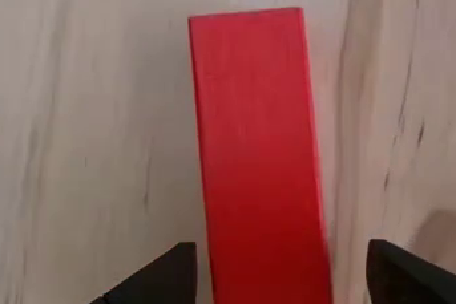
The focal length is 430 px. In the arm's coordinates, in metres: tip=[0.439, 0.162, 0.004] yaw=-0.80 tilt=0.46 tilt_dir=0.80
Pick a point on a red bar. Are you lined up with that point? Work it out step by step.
Red bar: at (269, 255)
Where the gripper would land: (287, 257)
Offset right in the image ~ -0.005 m
Offset up in the image ~ 0.001 m
Image right, in the arm's axes = (cos(yaw), sin(yaw)) = (cos(-0.80), sin(-0.80)) = (0.697, -0.717)
Image up, in the arm's axes = (-sin(yaw), cos(yaw)) = (0.717, 0.697)
Move = offset right * image right + offset up * image up = -0.005 * (0.697, -0.717) + 0.001 * (0.717, 0.697) = (-0.003, 0.004) m
New position = tip + move = (0.439, 0.162) + (-0.003, 0.004) = (0.436, 0.166) m
Length of the move = sqrt((-0.003)**2 + 0.004**2) = 0.005 m
Lined up (within 0.02 m)? 0.005 < 0.02, so yes
